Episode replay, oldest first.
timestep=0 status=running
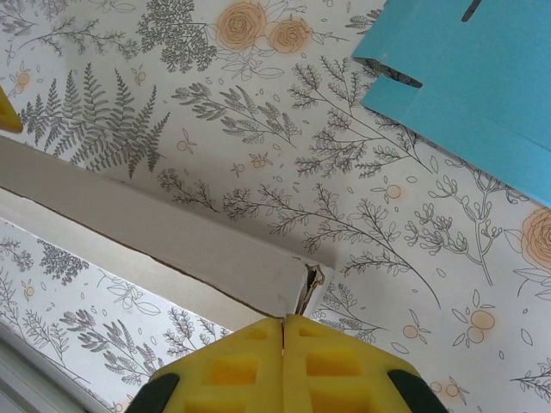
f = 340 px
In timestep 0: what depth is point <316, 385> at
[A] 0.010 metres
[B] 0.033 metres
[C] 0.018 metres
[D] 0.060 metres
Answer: D
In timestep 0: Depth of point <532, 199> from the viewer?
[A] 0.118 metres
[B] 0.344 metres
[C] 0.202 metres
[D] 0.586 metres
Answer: C
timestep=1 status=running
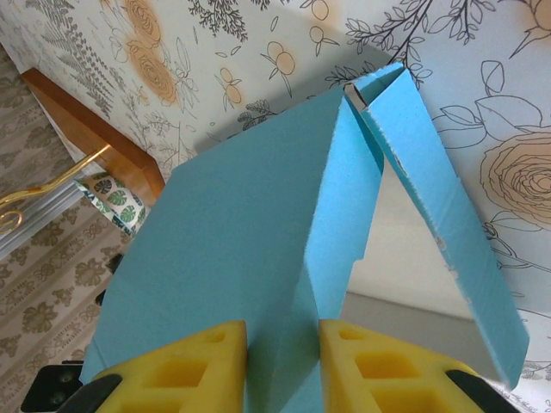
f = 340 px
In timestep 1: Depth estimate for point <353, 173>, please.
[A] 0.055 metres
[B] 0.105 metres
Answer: B
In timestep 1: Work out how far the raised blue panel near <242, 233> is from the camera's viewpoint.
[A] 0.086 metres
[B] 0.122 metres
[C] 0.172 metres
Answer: B
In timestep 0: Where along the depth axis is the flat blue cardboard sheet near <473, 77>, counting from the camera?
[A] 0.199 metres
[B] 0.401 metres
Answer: A
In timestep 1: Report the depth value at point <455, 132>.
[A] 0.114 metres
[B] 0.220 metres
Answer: A
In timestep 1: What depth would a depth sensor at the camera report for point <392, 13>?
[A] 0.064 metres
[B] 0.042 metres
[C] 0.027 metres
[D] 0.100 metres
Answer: D
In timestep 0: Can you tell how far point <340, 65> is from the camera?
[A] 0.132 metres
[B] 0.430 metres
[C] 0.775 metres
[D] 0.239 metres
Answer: D
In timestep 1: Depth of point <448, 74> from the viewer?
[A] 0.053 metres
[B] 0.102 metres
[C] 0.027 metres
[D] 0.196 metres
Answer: B
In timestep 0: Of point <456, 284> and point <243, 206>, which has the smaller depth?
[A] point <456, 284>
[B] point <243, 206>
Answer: A
